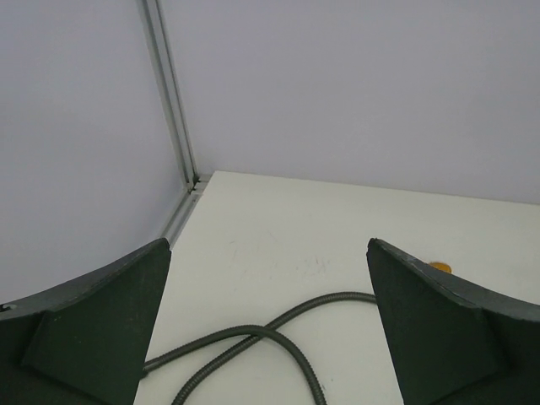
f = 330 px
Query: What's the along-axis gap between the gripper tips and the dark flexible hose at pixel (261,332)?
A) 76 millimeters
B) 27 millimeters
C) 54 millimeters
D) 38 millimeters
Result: A)
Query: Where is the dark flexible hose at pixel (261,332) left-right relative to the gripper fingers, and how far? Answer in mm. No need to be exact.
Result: 12 millimeters left.
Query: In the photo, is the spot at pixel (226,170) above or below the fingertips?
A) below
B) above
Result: B)
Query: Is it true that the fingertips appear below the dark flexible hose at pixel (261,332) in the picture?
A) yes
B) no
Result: B)
